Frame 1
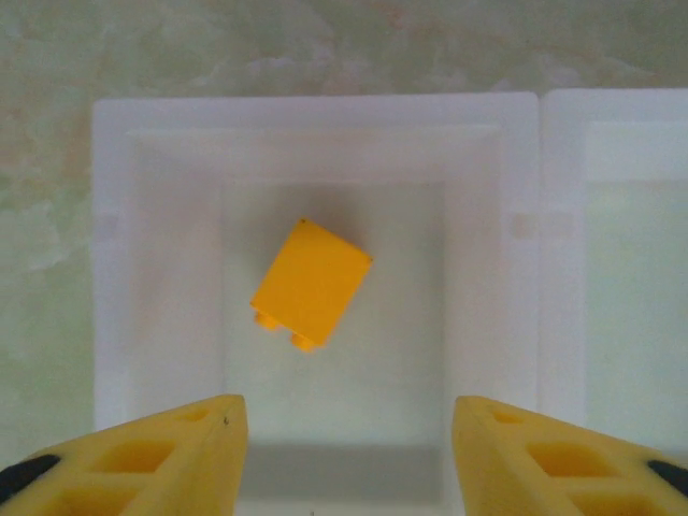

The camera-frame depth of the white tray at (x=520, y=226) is 11 cm.
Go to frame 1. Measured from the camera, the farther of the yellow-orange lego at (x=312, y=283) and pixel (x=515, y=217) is the yellow-orange lego at (x=312, y=283).
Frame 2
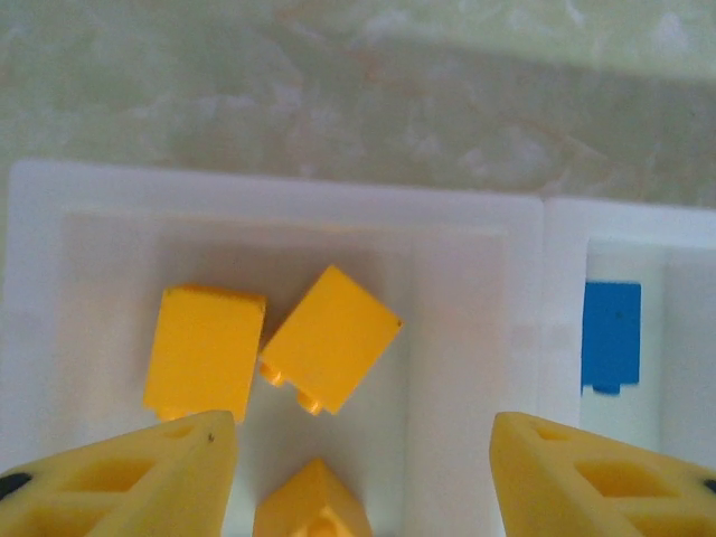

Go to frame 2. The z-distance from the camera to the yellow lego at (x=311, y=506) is 14 cm.
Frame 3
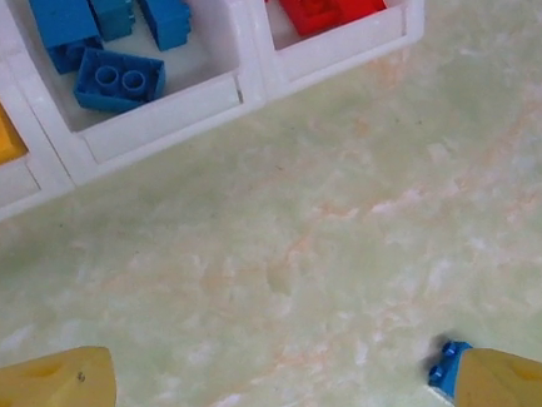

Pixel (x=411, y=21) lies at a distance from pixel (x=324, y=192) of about 12 cm.
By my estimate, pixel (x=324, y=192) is 32 cm from the camera.
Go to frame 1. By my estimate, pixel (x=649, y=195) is 18 cm from the camera.
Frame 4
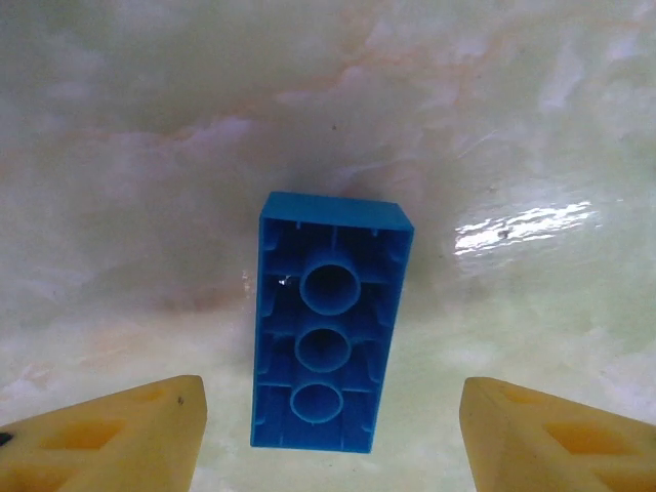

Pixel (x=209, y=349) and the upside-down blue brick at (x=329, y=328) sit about 5 cm from each other.
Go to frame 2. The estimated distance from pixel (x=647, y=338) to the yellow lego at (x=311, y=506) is 16 cm.
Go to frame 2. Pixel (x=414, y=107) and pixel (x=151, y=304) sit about 13 cm from each other.
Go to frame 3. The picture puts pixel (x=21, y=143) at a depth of 27 cm.
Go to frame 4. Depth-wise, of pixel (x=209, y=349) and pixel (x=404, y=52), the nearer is pixel (x=404, y=52).
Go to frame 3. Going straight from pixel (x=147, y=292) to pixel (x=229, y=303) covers 5 cm.
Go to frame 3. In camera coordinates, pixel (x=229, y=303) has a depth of 29 cm.
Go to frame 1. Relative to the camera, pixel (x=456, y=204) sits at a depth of 17 cm.
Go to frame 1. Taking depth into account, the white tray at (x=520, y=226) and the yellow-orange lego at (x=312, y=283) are 8 cm apart.
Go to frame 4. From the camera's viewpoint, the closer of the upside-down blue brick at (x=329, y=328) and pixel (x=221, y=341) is the upside-down blue brick at (x=329, y=328).
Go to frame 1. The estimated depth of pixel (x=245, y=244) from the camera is 19 cm.
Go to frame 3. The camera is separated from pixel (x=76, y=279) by 29 cm.
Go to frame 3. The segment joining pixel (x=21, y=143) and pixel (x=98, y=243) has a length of 7 cm.
